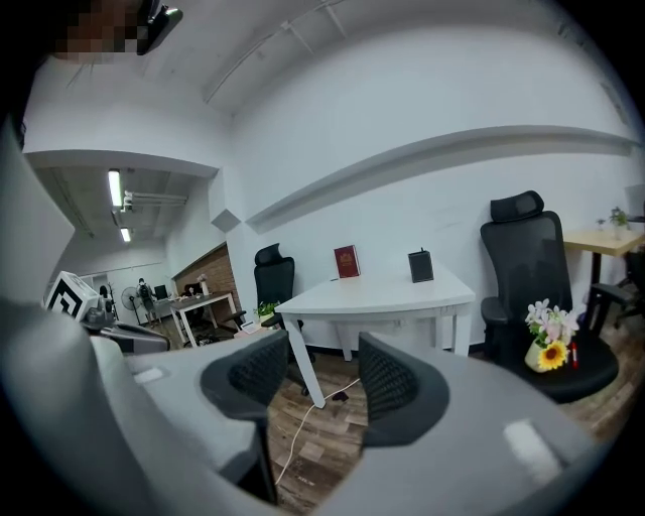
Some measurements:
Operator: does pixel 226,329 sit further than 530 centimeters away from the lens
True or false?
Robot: false
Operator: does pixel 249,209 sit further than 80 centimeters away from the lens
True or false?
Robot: true
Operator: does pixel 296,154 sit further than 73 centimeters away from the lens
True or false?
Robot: true
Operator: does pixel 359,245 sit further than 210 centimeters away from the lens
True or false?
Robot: false
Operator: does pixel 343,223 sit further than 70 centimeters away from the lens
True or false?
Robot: true
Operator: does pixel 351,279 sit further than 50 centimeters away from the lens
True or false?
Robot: true
